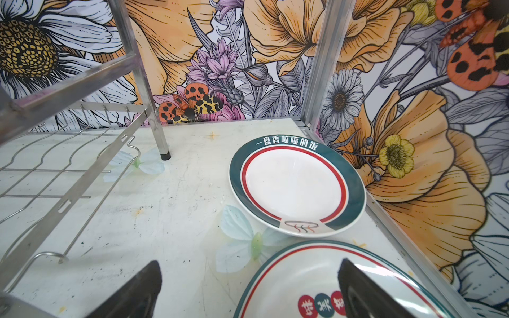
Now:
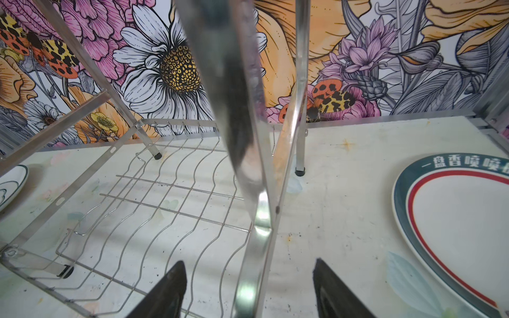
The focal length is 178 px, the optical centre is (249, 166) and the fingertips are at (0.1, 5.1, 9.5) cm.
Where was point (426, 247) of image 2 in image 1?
[248, 194]
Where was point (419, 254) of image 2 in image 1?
[240, 199]
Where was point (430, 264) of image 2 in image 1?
[246, 204]
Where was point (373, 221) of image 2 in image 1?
[219, 185]
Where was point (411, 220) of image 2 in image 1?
[242, 178]
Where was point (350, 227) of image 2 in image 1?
[200, 193]
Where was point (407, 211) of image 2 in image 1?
[241, 172]
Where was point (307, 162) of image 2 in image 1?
[174, 149]
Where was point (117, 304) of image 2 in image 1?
out of view
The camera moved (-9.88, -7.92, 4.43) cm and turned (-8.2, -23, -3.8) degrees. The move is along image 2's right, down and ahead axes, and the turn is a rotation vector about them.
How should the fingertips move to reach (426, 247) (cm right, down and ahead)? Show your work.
Match in image 1: (248, 194)
Lens distortion: small
Without the rotation = (248, 194) rotated by (8.2, 23, 3.8) degrees = (322, 172)
Shift in x = 322 − 426 = -104 px
Pixels from centre = 322 − 249 = 73 px
Depth = (focal length × move right − pixels from centre × move ahead) / shift = (178 × (-9.88) − 73 × 4.43) / (-104) = (-1758.64 − 323.39) / (-104) = -2082.03 / (-104) = 20.0 cm
Right of the camera ≈ 19.9 cm
Down from the camera ≈ 8.5 cm
From the fingertips = (right, down, depth) − fingertips = (19.9, 8.5, 20.0) − (0.1, 5.1, 9.5) = (19.8, 3.4, 10.5) cm
Is that point where the fingertips would close? no
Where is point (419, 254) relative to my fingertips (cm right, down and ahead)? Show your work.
Match in image 1: (240, 199)
Lens distortion: small
Without the rotation = (240, 199) rotated by (8.2, 23, 3.8) degrees = (312, 176)
Shift in x = 312 − 419 = -107 px
Pixels from centre = 312 − 249 = 63 px
Depth = (focal length × move right − pixels from centre × move ahead) / shift = (178 × (-9.88) − 63 × 4.43) / (-107) = (-1758.64 − 279.09) / (-107) = -2037.73 / (-107) = 19.0 cm
Right of the camera ≈ 18.2 cm
Down from the camera ≈ 8.8 cm
From the fingertips = (right, down, depth) − fingertips = (18.2, 8.8, 19.0) − (0.1, 5.1, 9.5) = (18.1, 3.7, 9.5) cm
Is that point where the fingertips would close? no
